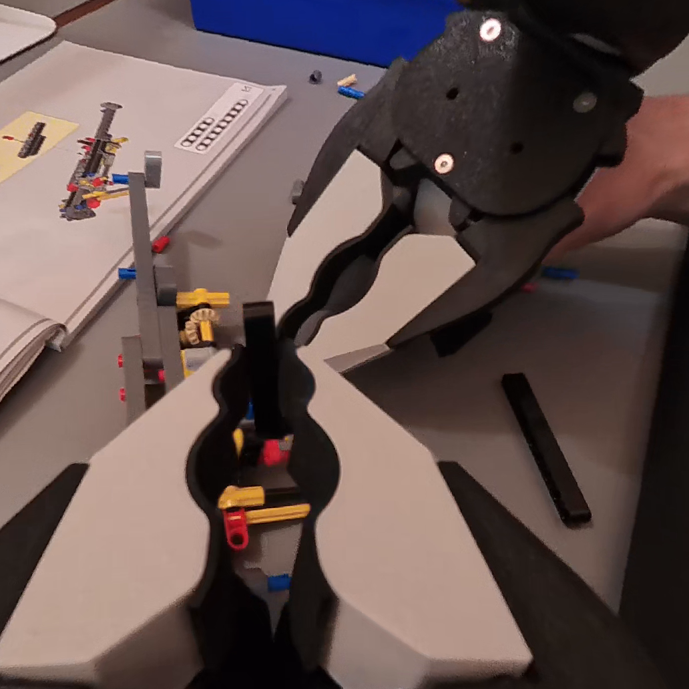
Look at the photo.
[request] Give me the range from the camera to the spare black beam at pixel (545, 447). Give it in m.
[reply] roughly 0.225m
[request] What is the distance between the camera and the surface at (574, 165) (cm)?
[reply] roughly 18.5cm
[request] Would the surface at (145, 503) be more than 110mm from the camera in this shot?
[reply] no
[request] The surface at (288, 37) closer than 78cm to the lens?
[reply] yes
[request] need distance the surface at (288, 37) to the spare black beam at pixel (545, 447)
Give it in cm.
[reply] roughly 39.8cm
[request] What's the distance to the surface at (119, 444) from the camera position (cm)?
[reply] roughly 9.5cm
